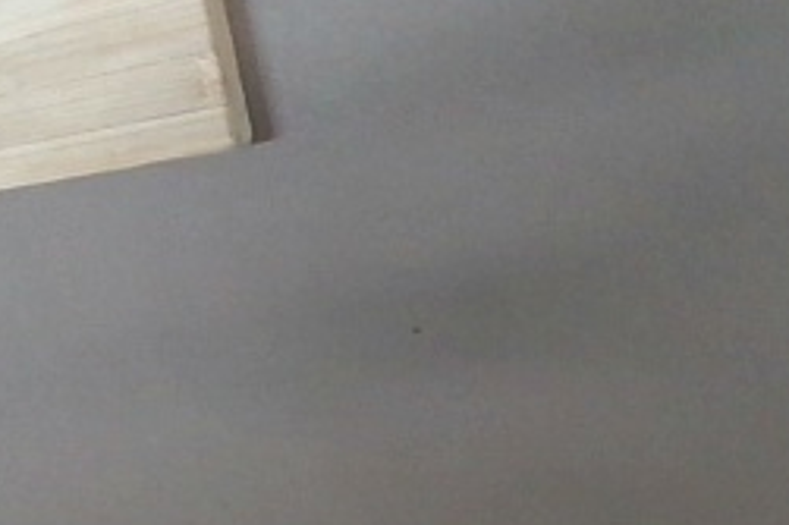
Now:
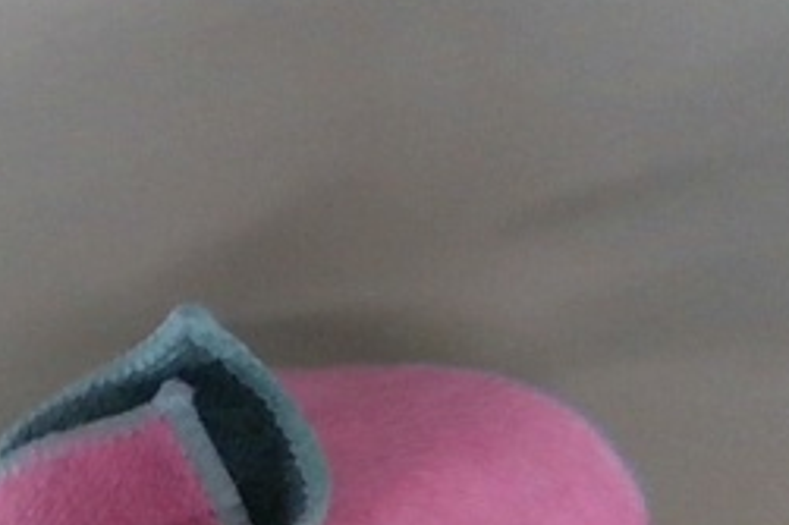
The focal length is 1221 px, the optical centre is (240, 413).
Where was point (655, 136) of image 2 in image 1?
out of view
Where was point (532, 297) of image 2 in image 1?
out of view
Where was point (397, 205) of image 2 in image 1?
out of view
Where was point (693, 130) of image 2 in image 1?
out of view
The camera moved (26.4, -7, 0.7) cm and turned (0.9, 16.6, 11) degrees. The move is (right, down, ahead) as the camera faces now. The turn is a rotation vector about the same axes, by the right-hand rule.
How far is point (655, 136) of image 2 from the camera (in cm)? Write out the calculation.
Match in image 1: out of view, so can't triangulate
Depth ≈ 35.7 cm
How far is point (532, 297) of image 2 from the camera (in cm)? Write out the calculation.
Match in image 1: out of view, so can't triangulate
Depth ≈ 38.4 cm
